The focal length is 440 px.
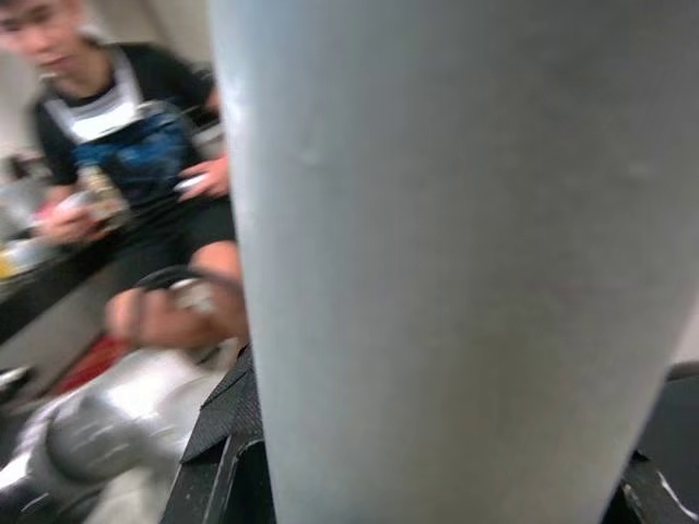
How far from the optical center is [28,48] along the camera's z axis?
3.051 feet

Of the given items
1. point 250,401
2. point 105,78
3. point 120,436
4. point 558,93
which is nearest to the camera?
point 558,93

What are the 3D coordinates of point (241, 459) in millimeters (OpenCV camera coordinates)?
(-16, 29, 63)

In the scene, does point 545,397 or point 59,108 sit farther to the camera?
point 59,108

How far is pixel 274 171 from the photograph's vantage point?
5.0 cm

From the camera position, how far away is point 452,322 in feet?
0.156

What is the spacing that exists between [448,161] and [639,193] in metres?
0.020

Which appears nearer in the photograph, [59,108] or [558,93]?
[558,93]

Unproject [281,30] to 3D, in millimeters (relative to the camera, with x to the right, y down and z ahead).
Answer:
(-7, -23, 44)

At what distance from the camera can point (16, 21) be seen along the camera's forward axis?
2.967ft

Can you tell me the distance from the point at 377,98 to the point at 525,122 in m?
0.014

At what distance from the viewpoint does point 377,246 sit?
0.047 m

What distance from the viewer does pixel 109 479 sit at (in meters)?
0.263

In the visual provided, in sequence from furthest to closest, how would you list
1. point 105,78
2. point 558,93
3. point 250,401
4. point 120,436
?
point 105,78, point 120,436, point 250,401, point 558,93

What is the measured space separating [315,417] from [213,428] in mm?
21

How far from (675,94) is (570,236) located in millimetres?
16

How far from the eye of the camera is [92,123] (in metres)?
1.107

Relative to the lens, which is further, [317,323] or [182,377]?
[182,377]

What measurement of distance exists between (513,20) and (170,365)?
288 millimetres

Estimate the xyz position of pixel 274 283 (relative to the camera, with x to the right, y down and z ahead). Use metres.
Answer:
(-0.010, 0.003, 0.055)

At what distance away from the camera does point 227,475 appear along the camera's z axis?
61 millimetres

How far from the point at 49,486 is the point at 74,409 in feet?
0.138

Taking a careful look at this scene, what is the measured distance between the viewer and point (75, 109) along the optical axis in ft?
3.585
